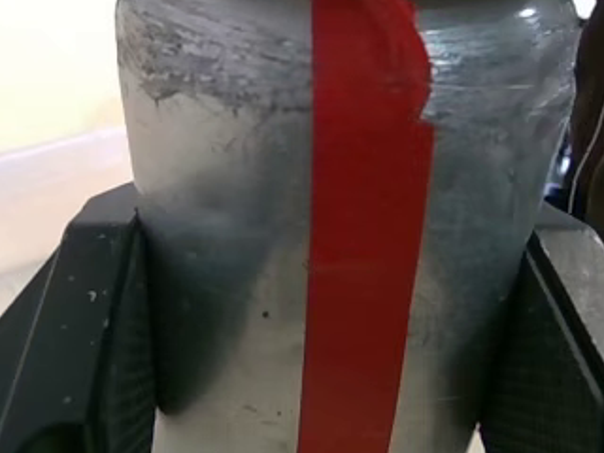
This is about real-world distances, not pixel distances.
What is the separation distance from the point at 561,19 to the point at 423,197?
20 millimetres

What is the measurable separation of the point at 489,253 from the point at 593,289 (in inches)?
0.40

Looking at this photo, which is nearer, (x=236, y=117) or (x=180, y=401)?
(x=236, y=117)

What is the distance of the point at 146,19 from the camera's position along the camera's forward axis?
6.4cm

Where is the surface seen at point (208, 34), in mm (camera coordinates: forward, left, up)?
(61, 8, 16)

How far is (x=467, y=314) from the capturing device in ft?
0.242

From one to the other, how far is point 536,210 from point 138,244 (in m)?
0.040

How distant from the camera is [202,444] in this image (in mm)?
83

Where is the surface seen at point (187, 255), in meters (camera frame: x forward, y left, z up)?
(0.072, 0.011, -0.003)

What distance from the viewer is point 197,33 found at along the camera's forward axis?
0.061m

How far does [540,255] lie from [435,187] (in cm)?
1.8

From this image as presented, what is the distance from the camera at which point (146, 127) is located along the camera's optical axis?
69mm

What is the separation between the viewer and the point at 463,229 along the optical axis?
67mm

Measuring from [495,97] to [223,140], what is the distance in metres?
0.023

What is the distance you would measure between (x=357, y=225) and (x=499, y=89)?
0.016 meters

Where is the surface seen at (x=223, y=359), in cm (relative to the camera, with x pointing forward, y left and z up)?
(7.5, 0.8, -1.3)

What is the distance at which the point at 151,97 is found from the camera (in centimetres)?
6.7

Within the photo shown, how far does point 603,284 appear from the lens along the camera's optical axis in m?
0.071

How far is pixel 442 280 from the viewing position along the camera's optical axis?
69 millimetres
